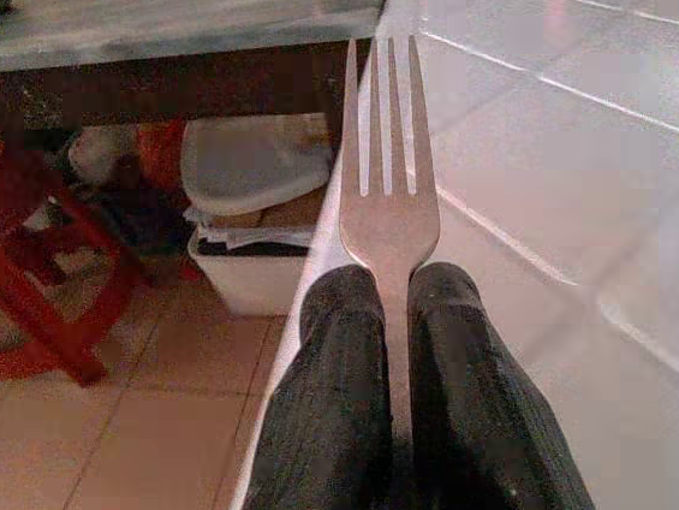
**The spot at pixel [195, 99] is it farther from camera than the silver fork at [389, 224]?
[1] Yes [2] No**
[1]

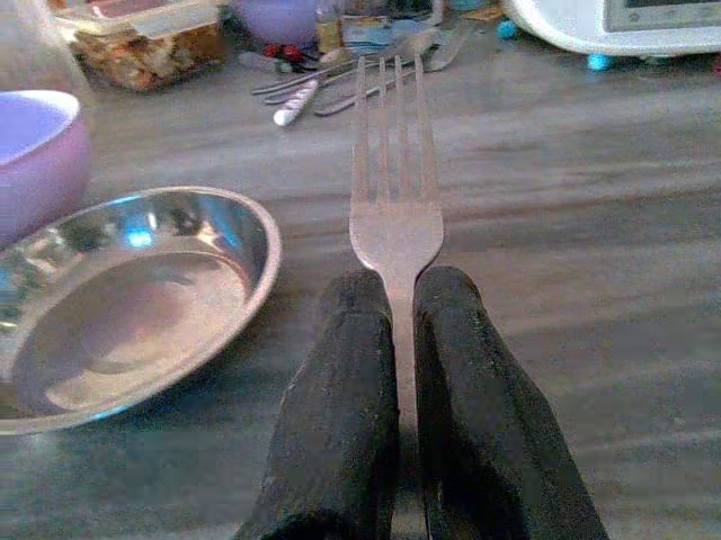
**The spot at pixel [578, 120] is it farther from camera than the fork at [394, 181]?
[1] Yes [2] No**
[1]

